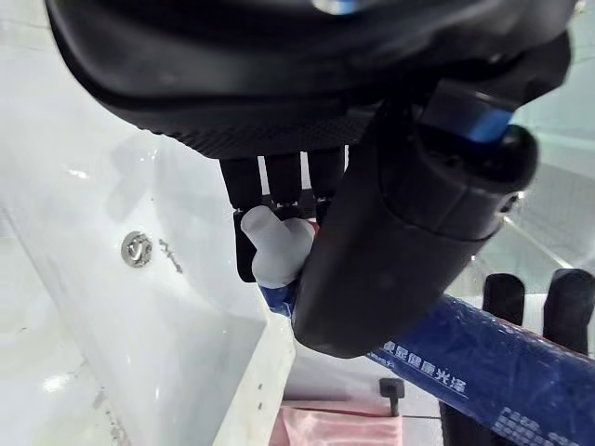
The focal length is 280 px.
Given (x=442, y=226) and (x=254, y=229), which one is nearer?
(x=442, y=226)

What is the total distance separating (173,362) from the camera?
1.444 feet

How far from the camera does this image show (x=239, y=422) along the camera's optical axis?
430 mm

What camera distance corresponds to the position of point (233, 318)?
54.0 centimetres

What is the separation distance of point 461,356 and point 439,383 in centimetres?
1.2

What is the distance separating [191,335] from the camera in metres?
0.49

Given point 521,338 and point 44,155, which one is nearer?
point 521,338

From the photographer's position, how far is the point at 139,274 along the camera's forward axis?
43.0cm

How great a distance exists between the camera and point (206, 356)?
0.47m

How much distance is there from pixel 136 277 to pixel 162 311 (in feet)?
0.25

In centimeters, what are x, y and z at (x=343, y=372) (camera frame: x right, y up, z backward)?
(8.3, -33.2, -68.3)

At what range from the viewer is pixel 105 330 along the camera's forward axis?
0.37 metres

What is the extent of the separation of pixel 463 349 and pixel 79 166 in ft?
1.37

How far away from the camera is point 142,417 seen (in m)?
0.36

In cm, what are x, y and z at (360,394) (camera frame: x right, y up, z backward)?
(12.6, -39.4, -69.7)

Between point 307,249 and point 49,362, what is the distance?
0.22m

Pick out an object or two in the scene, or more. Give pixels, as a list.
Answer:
- white cap (273, 247)

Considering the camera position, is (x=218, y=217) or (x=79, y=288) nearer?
(x=79, y=288)
